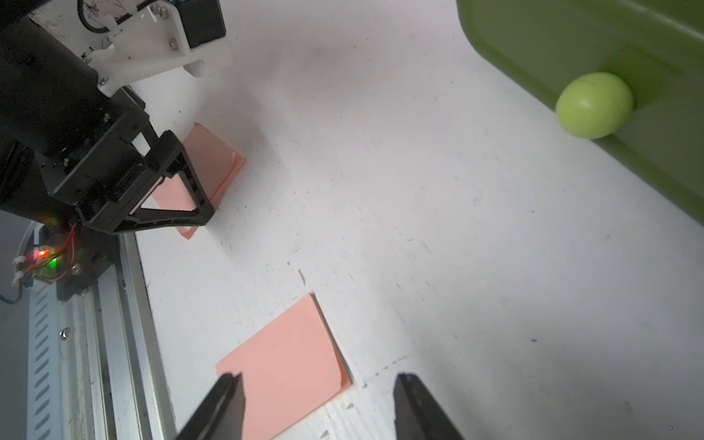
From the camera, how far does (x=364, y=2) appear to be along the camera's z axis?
0.271 metres

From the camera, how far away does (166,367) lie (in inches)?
8.68

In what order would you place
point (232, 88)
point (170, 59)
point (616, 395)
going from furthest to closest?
point (232, 88)
point (170, 59)
point (616, 395)

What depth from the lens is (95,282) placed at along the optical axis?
0.279m

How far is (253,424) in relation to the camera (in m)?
0.186

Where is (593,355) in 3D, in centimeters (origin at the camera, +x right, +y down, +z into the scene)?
(9.5, 5.0, 15.1)

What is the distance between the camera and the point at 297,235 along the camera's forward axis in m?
0.219

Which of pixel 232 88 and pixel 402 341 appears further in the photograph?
pixel 232 88

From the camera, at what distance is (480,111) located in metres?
0.202

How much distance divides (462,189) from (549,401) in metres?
0.095

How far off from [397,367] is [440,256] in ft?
0.184

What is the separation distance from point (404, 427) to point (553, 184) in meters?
0.136

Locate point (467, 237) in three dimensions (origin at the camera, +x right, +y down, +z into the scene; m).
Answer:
(0.058, 0.008, 0.182)

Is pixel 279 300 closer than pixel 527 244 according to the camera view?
No

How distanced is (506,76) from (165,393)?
11.17 inches

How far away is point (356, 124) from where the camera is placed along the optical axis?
0.232 metres

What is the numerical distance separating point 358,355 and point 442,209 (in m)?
0.086

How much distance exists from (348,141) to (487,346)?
0.137 meters

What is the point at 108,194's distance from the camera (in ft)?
0.584

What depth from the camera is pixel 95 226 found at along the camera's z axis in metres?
0.176

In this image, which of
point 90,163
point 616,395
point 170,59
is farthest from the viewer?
point 170,59

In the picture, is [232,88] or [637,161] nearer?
[637,161]

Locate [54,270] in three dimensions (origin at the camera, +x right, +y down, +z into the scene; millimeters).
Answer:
(-275, 44, 279)
